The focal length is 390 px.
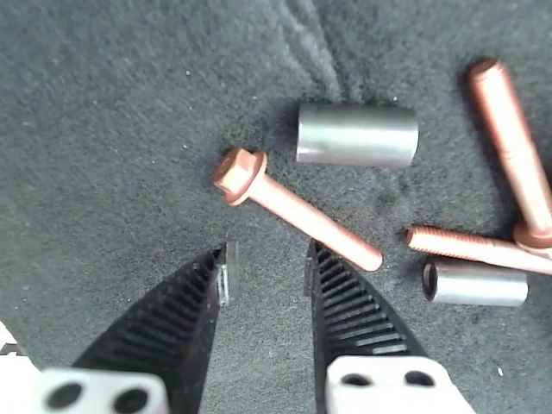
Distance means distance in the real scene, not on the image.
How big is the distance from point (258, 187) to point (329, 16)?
0.188ft

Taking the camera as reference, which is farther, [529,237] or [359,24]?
[529,237]

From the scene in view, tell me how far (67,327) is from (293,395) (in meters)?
0.13

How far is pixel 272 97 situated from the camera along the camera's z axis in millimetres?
127

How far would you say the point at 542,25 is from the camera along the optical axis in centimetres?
10.6

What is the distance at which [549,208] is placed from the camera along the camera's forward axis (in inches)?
5.21

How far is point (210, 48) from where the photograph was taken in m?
0.12

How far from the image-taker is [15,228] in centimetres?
17.8

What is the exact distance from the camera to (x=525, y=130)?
0.394 ft

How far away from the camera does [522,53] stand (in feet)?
0.36

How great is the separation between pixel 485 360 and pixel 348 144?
0.14 m

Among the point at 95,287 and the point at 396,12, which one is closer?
the point at 396,12

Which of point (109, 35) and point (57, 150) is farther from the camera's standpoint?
point (57, 150)

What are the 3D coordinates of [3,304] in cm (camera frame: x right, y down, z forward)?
(-15.1, 5.5, 21.6)

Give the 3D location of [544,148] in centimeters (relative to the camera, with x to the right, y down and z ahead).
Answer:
(8.7, -1.9, 12.6)

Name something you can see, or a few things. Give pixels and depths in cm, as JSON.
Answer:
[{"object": "slantwise copper bolt", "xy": [302, 216], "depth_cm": 14.3}]

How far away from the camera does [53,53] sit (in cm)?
12.8

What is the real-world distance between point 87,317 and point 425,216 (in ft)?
0.59
